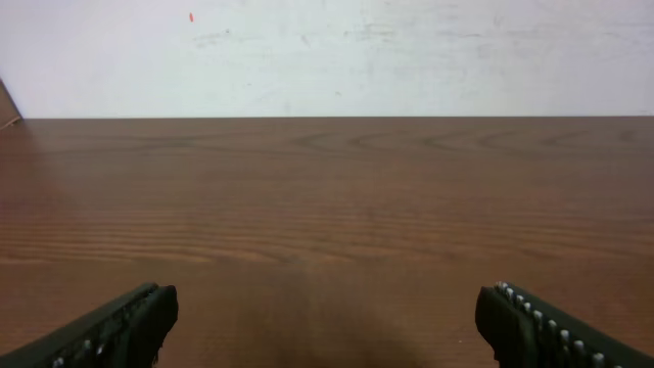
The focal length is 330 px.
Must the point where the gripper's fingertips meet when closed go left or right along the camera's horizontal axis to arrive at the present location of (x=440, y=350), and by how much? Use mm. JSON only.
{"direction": "right", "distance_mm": 83}

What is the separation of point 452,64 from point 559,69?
18.7 centimetres

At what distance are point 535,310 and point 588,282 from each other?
29.3cm

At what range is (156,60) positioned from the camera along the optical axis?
0.543m

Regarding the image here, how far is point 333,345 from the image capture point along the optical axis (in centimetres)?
24.8

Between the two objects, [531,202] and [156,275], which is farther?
[531,202]

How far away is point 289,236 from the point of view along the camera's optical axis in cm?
34.5

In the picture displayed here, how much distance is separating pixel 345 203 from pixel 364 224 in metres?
0.040

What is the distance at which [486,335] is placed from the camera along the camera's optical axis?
95 mm

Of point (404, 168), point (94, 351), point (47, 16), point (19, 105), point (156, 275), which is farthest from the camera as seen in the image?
point (19, 105)

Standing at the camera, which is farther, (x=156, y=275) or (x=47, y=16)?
(x=47, y=16)

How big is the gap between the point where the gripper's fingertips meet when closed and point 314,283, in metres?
0.207

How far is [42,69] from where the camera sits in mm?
547

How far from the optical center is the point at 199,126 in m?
0.571

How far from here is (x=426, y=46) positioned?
0.538 metres

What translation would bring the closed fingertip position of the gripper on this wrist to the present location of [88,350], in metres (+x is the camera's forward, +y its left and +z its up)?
(-0.031, 0.046, 0.001)

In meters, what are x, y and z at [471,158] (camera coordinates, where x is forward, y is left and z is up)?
(0.479, -0.205, 0.037)

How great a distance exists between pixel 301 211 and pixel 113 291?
0.631 ft

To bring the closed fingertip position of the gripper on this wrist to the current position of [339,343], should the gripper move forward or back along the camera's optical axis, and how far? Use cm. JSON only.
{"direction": "forward", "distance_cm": 15.3}

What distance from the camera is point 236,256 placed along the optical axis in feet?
1.054

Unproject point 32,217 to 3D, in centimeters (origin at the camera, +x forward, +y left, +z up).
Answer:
(37.0, 33.5, -3.7)

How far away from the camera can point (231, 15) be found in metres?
0.509

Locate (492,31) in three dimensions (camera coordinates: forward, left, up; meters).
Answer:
(0.527, -0.260, 0.246)

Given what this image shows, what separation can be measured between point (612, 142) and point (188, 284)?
0.640 metres

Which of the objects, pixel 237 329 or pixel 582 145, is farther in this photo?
pixel 582 145

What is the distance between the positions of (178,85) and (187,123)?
65 mm

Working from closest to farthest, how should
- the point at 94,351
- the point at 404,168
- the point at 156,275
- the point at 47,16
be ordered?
the point at 94,351 → the point at 156,275 → the point at 404,168 → the point at 47,16
